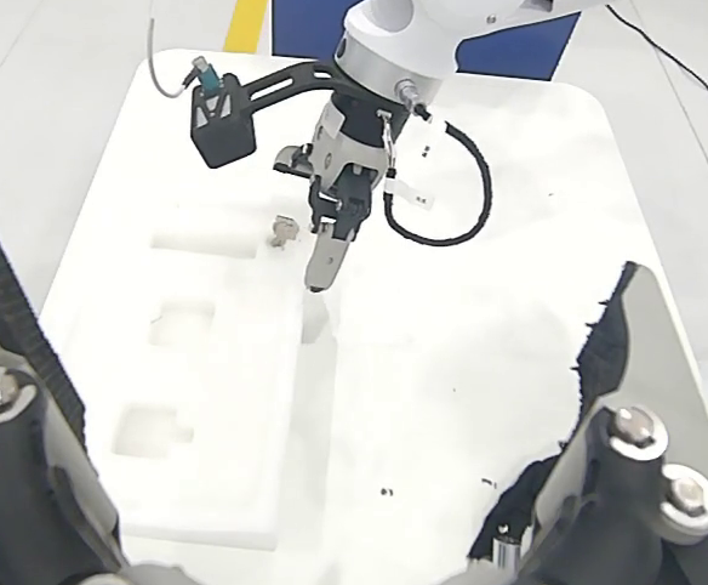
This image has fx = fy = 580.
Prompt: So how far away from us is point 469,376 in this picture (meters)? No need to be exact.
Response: 0.5 m

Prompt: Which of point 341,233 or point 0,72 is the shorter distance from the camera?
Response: point 341,233

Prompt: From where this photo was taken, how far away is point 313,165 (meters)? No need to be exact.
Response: 0.4 m

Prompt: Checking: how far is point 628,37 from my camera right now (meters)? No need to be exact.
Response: 1.9 m

